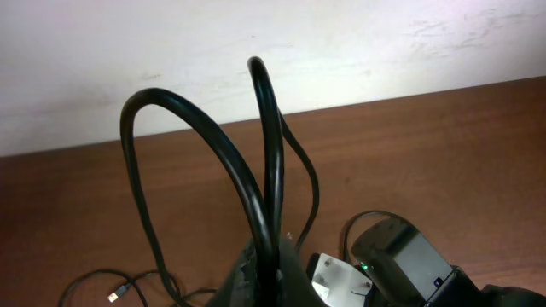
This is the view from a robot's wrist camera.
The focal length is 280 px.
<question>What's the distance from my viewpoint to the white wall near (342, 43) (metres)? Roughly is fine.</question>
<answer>0.53</answer>
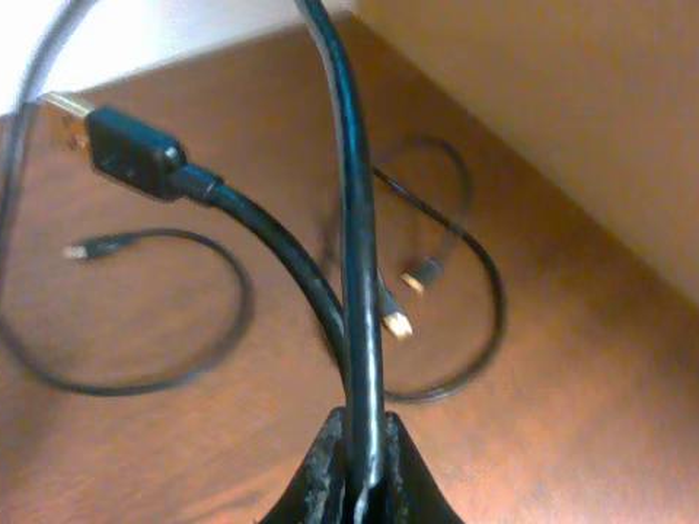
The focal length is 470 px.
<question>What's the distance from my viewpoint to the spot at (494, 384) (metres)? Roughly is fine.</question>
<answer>0.35</answer>
